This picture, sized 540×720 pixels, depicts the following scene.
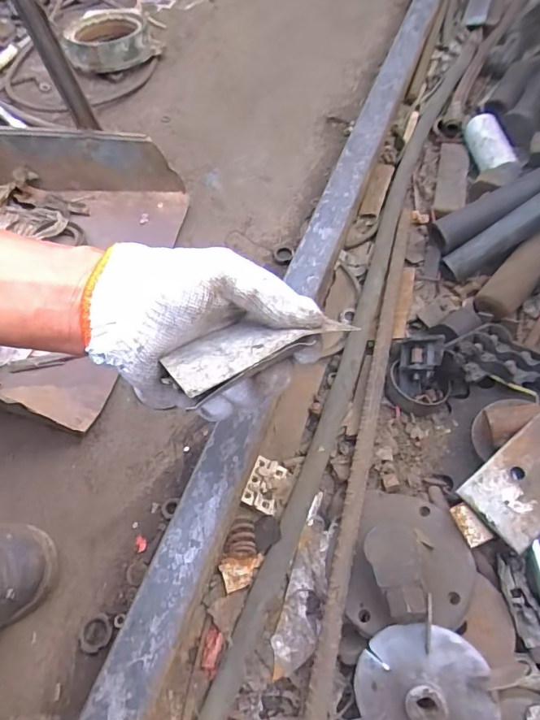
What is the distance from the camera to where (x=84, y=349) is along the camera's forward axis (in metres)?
0.293

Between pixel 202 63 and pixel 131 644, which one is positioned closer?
pixel 131 644

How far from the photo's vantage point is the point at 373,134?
0.559 m

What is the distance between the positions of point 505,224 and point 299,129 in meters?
0.342

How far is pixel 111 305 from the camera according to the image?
0.277 metres

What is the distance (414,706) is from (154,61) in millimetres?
926

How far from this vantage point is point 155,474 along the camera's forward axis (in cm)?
46.4

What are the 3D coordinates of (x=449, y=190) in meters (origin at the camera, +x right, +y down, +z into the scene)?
(0.225, -0.213, 0.601)

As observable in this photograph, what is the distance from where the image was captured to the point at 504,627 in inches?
13.60

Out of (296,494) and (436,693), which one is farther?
(296,494)

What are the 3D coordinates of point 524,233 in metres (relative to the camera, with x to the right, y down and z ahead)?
(0.272, -0.135, 0.512)

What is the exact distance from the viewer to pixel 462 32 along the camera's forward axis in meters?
0.753

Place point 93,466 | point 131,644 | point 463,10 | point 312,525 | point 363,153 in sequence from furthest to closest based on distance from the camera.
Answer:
point 463,10
point 363,153
point 93,466
point 312,525
point 131,644

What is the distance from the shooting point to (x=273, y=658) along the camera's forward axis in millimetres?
371

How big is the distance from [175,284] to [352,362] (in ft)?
0.794

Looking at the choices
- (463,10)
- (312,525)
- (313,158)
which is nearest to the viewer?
(312,525)

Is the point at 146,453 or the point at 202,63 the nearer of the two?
the point at 146,453

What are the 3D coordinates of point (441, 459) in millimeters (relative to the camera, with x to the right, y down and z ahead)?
(157, 91, 439)

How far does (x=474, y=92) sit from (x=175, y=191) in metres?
0.454

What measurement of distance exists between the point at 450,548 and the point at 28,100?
34.26 inches

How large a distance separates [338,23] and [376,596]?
0.884 m

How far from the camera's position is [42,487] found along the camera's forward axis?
465 millimetres

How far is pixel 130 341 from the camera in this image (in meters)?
0.282
